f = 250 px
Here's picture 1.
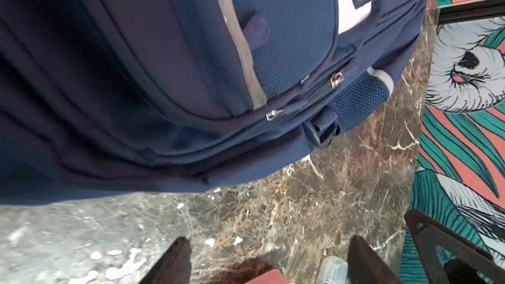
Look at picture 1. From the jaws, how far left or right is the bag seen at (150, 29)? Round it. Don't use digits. left four centimetres
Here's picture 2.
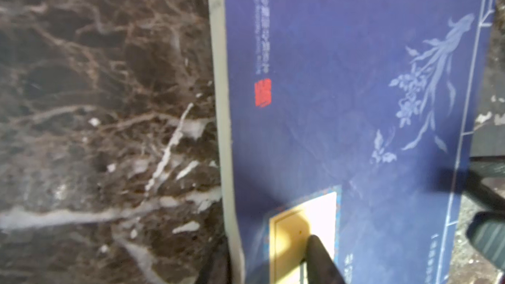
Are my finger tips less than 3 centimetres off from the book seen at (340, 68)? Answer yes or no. no
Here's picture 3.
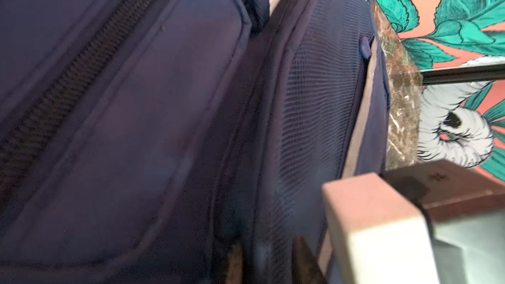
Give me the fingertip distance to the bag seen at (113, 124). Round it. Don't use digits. seven centimetres
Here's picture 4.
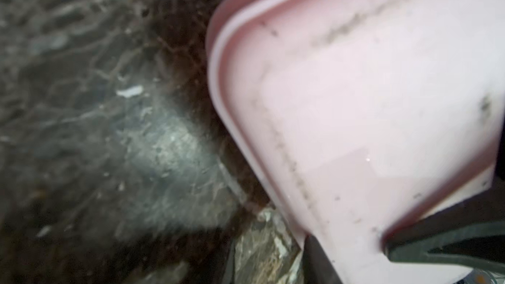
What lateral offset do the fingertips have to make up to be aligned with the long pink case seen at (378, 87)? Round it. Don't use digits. right three centimetres
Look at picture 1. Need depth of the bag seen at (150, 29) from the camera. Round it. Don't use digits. ten centimetres
